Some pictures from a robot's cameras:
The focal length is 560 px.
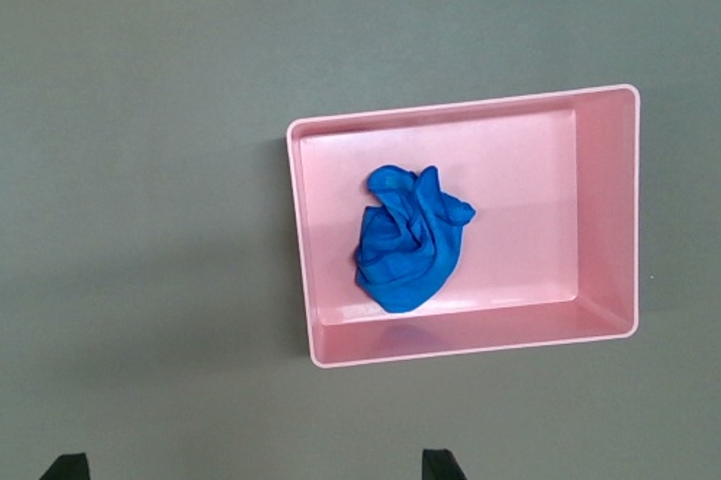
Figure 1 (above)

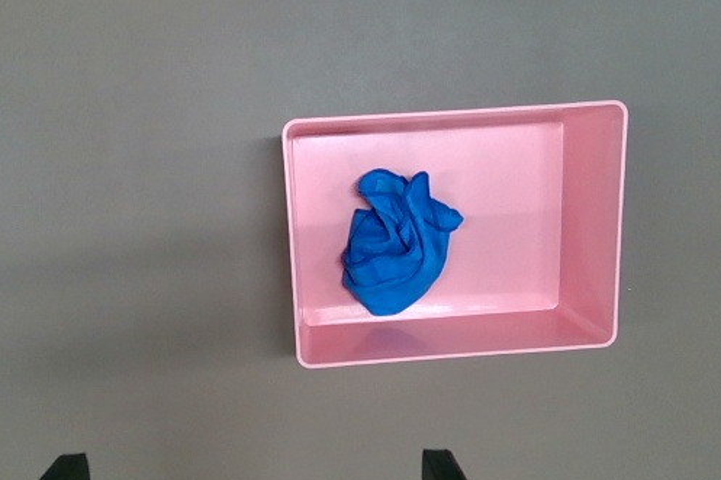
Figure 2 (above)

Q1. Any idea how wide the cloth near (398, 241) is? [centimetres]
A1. Approximately 10.9 centimetres.

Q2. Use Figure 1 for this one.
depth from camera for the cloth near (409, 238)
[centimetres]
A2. Approximately 59.5 centimetres.

